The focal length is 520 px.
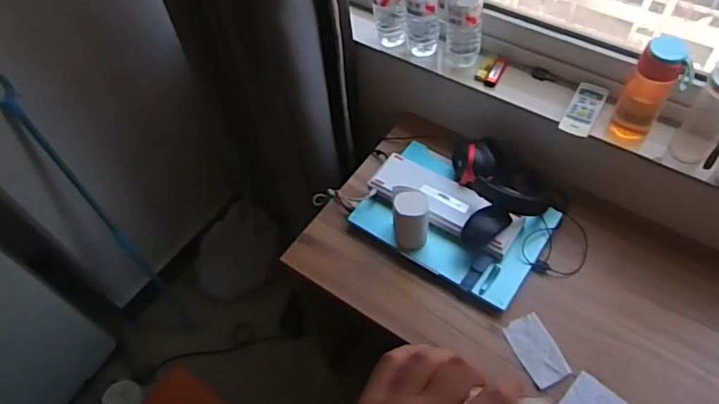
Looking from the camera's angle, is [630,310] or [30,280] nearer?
[630,310]

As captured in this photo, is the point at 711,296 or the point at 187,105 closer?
the point at 711,296

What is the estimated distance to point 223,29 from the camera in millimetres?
1242

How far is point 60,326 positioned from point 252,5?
1053 mm

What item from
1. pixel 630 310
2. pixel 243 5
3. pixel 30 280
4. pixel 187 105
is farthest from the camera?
pixel 187 105

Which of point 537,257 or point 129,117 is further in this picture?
point 129,117

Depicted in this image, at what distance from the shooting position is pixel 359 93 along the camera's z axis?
127.0 centimetres

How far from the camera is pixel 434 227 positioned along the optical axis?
1026 millimetres

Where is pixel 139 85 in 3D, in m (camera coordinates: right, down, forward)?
(-0.594, -0.315, 1.406)

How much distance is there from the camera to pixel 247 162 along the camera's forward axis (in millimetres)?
1708

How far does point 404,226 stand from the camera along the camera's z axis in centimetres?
102.2

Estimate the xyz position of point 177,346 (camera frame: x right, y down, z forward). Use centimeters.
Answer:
(-61.2, 48.8, 175.6)

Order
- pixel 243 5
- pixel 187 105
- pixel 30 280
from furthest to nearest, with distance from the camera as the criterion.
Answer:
pixel 187 105 > pixel 30 280 > pixel 243 5

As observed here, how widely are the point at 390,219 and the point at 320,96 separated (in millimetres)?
336

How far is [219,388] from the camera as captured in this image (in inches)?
69.84

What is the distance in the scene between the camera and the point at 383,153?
46.51 inches

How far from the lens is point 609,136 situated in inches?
38.79

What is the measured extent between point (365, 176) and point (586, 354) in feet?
1.859

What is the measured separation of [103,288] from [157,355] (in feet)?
0.938

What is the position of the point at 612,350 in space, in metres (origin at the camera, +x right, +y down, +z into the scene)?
(0.449, 0.265, 0.926)

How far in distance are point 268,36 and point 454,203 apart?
1.786ft

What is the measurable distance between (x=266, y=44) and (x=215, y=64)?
0.231 m

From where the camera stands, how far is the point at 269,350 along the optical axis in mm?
1812
